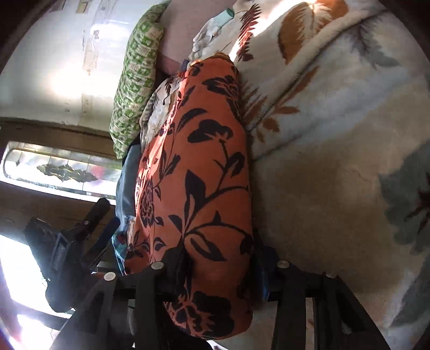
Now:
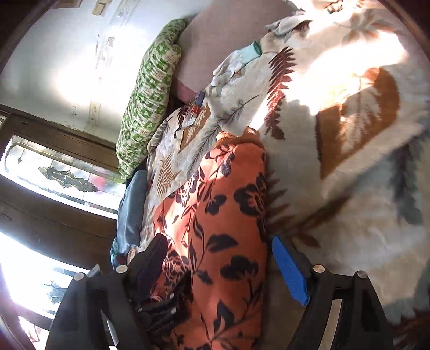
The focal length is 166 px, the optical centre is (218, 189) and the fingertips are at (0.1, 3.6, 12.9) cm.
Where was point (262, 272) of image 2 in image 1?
[240, 143]
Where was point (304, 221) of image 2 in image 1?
[278, 98]
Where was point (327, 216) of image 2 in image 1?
[300, 88]
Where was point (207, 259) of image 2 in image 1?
[176, 141]
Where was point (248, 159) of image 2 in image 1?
[217, 66]
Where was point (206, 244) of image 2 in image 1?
[176, 130]
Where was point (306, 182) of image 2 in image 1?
[274, 73]
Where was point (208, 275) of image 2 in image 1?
[176, 157]
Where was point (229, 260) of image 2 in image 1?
[197, 125]
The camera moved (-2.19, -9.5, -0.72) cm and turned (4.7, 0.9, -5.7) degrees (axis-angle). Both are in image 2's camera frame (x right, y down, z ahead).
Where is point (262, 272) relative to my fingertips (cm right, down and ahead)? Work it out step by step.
Match in image 1: (240, 143)
Lens distortion: too large to triangulate
Depth by eye ≈ 13.4 cm
Right of the camera ≈ 4.0 cm
Down from the camera ≈ 7.5 cm
From the fingertips = (right, down, depth) − fingertips = (4.0, 7.5, 13.4) − (0.1, 3.6, 12.9) = (3.9, 3.9, 0.5) cm
Between the fingers? no
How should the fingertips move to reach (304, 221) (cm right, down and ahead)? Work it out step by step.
Match in image 1: (278, 98)
Lens distortion: too large to triangulate
Depth by eye ≈ 14.2 cm
Right of the camera ≈ 8.3 cm
Down from the camera ≈ 3.1 cm
From the fingertips = (right, down, depth) − fingertips = (8.3, 3.1, 14.2) − (0.1, 3.6, 12.9) = (8.2, -0.5, 1.3) cm
Between the fingers? no
